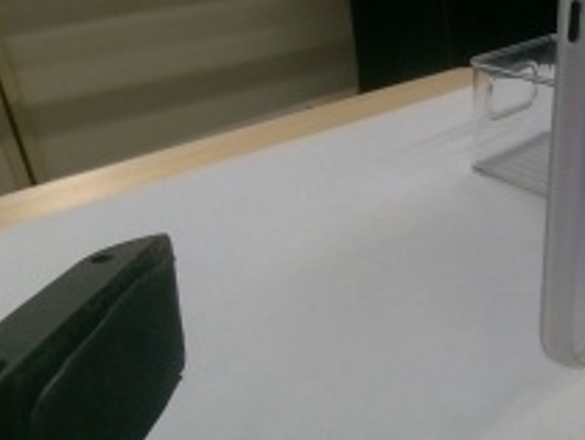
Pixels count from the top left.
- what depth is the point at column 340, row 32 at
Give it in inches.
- 72.9 in
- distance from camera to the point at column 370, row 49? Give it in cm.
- 142.9 cm
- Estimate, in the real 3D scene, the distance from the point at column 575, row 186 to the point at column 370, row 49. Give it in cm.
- 133.8 cm
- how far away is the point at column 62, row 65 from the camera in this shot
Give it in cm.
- 145.4 cm
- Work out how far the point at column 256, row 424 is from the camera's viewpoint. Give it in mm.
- 228 mm
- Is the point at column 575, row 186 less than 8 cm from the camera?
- no
